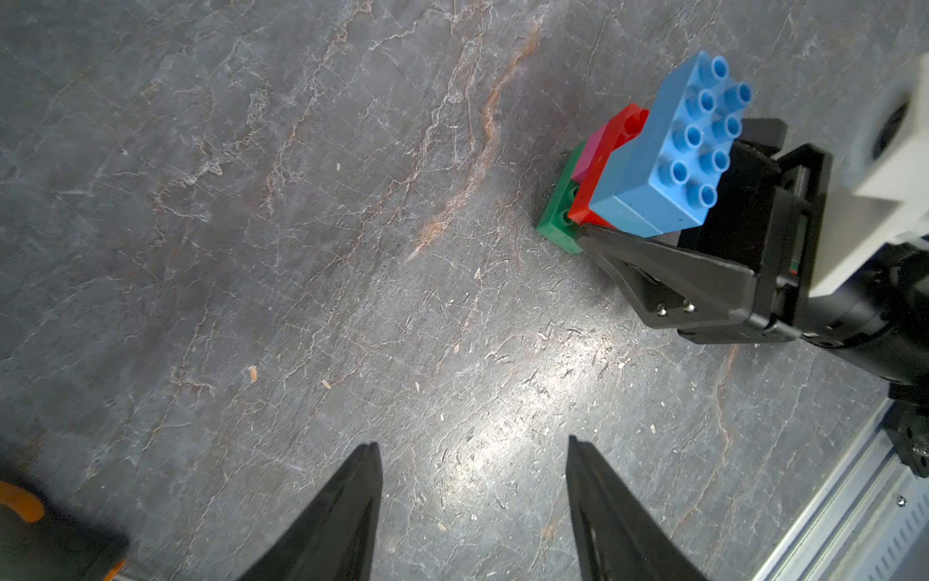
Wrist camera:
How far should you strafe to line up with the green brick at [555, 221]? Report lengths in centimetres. 5.4 cm right.
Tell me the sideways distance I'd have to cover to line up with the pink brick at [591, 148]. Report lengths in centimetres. 7.2 cm right.
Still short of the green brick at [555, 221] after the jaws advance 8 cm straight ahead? Yes.
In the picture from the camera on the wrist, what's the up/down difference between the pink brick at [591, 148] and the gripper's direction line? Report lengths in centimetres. 6.8 cm up.
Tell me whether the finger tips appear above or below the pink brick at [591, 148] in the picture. Below.
